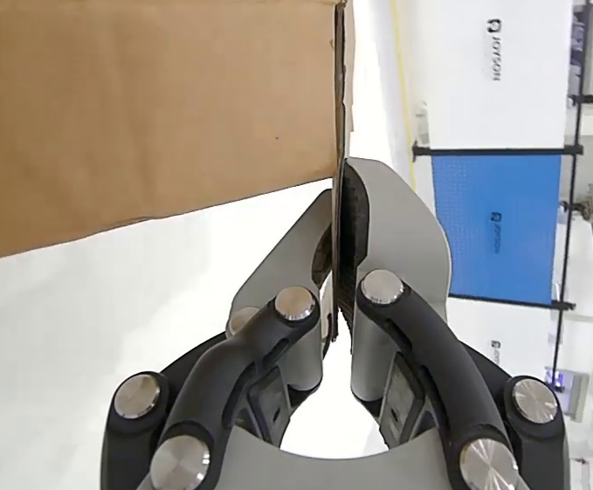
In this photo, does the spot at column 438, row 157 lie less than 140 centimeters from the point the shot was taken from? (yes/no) No.
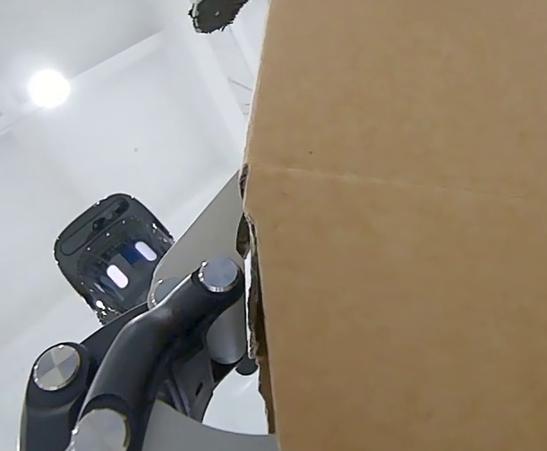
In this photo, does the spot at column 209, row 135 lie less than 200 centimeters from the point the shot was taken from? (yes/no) No.
